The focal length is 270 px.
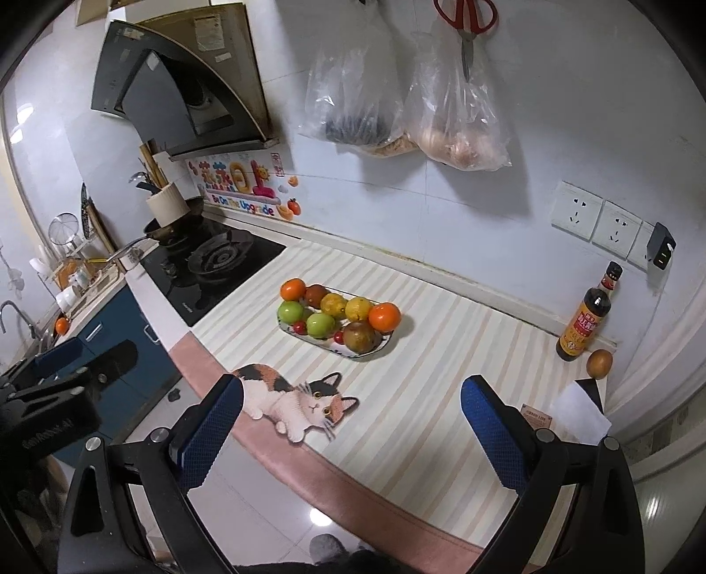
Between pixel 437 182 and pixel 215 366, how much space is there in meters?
0.639

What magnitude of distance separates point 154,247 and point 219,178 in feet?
1.648

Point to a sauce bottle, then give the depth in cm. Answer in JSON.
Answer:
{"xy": [584, 324], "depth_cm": 38.7}

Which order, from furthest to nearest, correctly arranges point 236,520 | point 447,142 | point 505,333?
point 236,520
point 505,333
point 447,142

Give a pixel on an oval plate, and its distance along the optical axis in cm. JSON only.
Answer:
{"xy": [379, 348], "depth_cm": 52.9}

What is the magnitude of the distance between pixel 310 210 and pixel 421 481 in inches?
29.66

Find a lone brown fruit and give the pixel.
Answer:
(598, 364)

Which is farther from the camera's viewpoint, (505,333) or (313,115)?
(505,333)

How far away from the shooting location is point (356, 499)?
35.7 centimetres

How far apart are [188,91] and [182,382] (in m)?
1.580

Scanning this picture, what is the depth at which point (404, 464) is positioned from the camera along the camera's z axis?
1.281ft

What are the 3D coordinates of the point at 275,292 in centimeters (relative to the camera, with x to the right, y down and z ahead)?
(-20.9, -2.2, 72.9)

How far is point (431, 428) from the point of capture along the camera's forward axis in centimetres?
43.0

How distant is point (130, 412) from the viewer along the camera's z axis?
1.146m

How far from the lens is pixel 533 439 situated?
6.5 centimetres

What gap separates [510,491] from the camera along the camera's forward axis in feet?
1.037

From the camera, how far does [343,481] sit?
382mm

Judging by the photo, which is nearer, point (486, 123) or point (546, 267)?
point (486, 123)

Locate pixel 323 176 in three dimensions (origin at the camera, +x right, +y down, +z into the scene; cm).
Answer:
(-7.3, -32.8, 67.1)

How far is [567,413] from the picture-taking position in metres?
0.376
